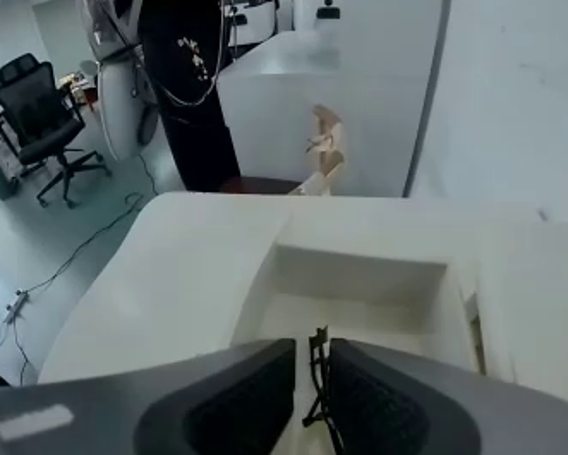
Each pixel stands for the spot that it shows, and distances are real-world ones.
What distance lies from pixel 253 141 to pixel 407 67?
541mm

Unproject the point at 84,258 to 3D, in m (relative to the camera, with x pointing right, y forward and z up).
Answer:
(-1.245, 1.442, -0.195)

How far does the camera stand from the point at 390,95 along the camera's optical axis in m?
0.659

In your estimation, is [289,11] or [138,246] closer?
[138,246]

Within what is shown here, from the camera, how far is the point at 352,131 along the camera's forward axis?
2.516 ft

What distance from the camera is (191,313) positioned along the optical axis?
21.2cm

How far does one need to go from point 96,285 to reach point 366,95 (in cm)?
75.3

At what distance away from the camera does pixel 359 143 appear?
791 mm

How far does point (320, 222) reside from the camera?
257 millimetres

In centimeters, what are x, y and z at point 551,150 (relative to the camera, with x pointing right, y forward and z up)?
(31.9, 21.0, 9.3)

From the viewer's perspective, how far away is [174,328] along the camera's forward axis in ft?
0.671

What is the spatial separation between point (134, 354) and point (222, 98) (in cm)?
79.1

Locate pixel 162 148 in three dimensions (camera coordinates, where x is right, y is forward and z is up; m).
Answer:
(-1.137, 2.273, 0.719)

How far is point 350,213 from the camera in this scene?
258 mm

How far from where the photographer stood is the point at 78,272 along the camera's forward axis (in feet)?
4.502

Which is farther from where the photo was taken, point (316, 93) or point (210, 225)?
point (316, 93)

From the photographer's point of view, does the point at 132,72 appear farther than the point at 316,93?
Yes

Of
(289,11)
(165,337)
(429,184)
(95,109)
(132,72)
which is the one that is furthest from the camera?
(95,109)

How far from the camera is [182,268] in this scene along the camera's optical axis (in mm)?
245

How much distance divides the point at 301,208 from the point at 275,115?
2.005ft

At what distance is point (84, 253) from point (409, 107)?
74.62 inches

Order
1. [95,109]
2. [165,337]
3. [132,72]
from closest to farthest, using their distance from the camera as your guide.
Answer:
[165,337]
[132,72]
[95,109]

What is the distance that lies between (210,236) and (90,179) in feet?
8.208
